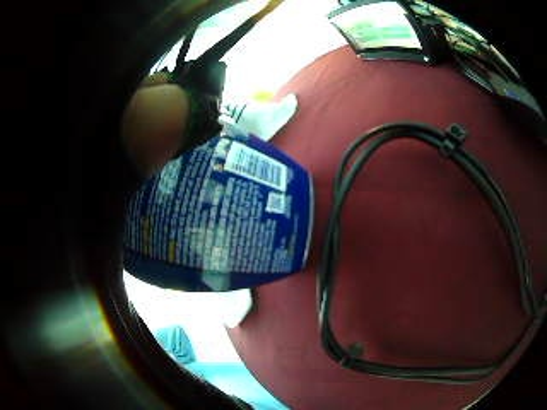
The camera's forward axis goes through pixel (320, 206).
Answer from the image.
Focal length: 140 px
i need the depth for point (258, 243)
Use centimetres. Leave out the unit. 6.0
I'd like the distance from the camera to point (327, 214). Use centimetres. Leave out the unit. 9.3
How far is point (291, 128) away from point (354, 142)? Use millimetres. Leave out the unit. 130
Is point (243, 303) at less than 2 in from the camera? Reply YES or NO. NO.
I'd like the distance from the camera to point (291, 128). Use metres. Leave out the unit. 0.164
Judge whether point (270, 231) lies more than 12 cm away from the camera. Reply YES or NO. NO.
